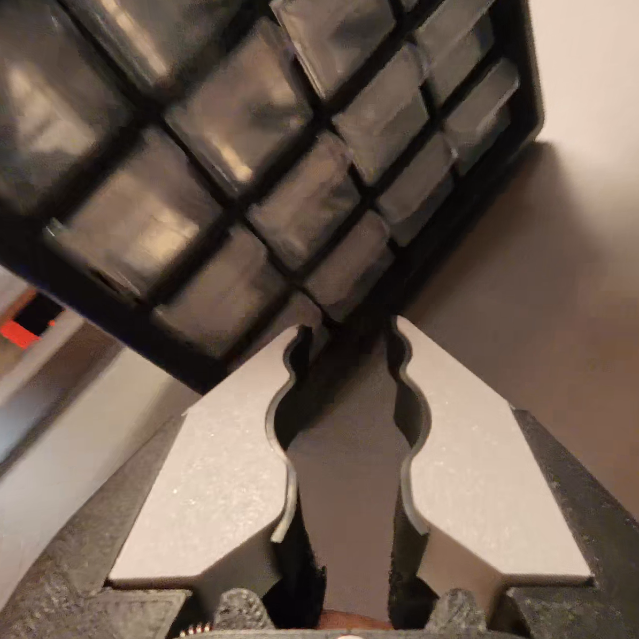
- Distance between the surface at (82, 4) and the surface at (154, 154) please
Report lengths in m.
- 0.042 m
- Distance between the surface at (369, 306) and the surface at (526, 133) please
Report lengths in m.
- 0.148 m
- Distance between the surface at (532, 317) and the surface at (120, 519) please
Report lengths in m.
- 0.205 m
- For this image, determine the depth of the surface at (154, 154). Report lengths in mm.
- 171 mm
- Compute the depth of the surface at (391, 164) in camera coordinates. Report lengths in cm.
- 24.1 cm
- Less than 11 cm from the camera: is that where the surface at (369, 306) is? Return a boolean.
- false
